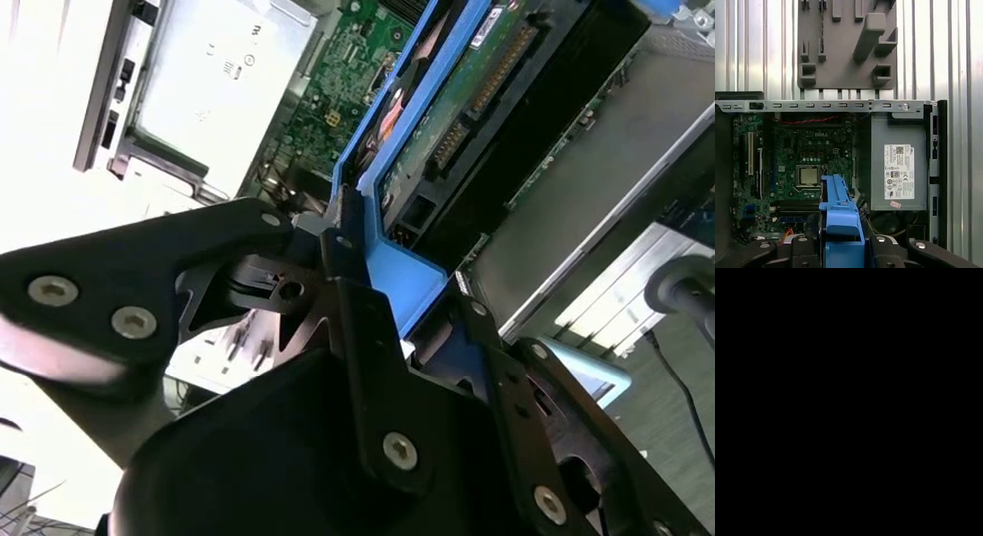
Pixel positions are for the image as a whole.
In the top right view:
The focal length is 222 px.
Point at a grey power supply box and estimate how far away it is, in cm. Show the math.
Location: (899, 168)
Endpoints: (893, 124), (893, 209)
Apparent span = 209 - 124 = 85 px
Actual span ≈ 12.0 cm
Depth = focal length × actual span / apparent span = 222 × 12.0 / 85 = 31.3 cm
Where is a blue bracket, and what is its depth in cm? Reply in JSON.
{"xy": [839, 215], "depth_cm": 12.9}
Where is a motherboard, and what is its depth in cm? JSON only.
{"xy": [807, 168], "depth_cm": 44.4}
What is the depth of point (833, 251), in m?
0.117
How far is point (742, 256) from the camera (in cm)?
9.6
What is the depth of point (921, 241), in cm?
10.9
